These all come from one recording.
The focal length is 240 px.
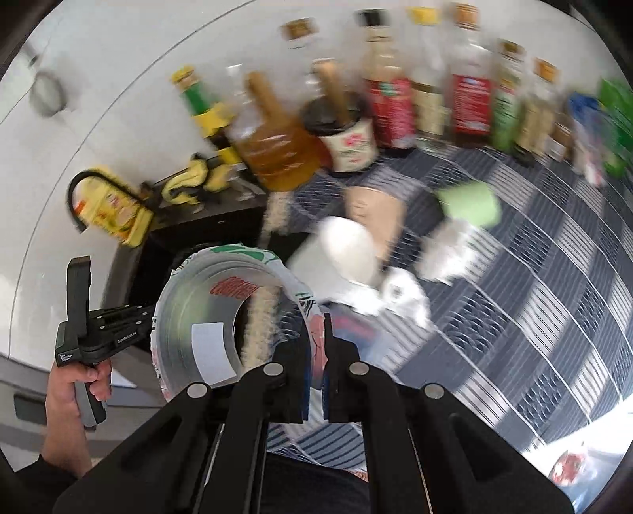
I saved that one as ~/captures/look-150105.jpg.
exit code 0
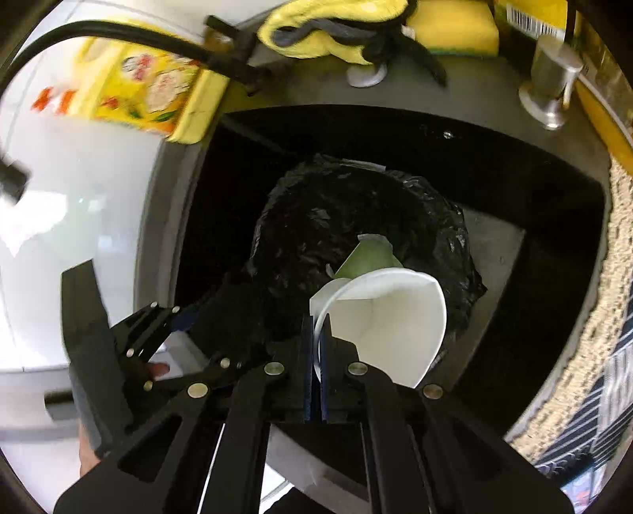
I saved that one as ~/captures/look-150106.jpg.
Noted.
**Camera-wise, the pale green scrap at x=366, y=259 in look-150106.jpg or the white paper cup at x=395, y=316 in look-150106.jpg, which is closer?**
the white paper cup

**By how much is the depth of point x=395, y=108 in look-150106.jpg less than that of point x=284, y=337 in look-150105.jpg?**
16.9 cm

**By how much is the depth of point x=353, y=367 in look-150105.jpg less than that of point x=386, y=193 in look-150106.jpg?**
15.6 cm

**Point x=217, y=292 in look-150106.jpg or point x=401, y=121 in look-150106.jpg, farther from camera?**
point x=217, y=292 in look-150106.jpg

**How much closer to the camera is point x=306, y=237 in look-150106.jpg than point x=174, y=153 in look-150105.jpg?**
14.1 cm

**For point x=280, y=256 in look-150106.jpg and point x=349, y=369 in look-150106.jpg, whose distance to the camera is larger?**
point x=280, y=256 in look-150106.jpg

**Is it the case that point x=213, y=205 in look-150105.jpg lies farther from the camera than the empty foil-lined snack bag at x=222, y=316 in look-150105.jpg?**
yes

